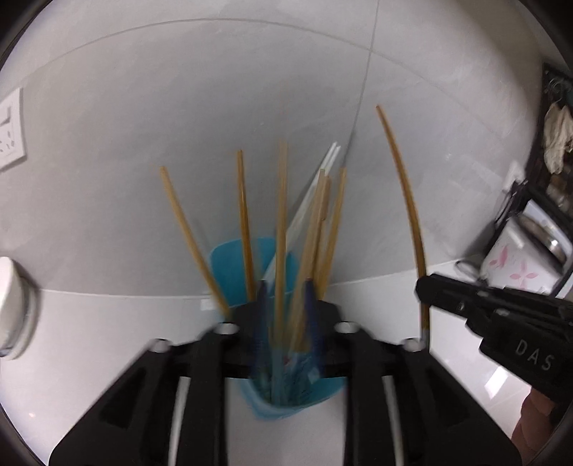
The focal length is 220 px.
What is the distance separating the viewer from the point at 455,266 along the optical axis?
1.431 ft

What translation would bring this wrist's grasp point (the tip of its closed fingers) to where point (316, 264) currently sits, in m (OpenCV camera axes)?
(0.030, -0.009, 0.072)

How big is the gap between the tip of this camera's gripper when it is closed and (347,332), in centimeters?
5.9

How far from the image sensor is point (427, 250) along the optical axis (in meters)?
0.383

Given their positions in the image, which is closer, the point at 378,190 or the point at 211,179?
the point at 211,179

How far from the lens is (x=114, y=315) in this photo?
247 millimetres

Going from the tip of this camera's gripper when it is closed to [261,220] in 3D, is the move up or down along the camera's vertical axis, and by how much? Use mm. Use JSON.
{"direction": "up", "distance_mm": 54}

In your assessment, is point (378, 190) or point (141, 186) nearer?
point (141, 186)

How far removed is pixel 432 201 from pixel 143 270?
46.0cm

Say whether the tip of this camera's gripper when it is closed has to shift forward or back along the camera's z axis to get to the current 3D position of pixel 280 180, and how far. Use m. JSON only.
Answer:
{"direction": "forward", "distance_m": 0.101}

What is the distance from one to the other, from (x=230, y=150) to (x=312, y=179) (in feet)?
0.313

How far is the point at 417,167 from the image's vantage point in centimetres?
26.2

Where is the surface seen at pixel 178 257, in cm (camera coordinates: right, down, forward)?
(-13.9, 2.6, 26.6)

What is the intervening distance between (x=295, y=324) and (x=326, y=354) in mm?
129

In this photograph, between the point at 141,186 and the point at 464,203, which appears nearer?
the point at 141,186

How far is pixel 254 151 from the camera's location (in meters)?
0.211

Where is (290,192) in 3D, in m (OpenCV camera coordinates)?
(0.006, -0.051, 0.248)

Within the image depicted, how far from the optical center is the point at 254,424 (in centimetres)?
17.4

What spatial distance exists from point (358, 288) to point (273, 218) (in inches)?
8.08

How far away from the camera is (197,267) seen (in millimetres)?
282

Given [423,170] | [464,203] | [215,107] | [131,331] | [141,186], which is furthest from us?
[464,203]

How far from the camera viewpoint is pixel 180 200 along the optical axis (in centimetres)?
22.3

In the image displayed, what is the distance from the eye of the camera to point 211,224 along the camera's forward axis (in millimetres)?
250

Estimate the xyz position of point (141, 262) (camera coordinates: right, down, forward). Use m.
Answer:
(-0.196, 0.035, 0.256)

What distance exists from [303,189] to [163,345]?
21.5 centimetres

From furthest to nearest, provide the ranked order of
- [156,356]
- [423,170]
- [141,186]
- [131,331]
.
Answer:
[423,170], [131,331], [141,186], [156,356]

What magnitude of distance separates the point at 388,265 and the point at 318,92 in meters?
0.313
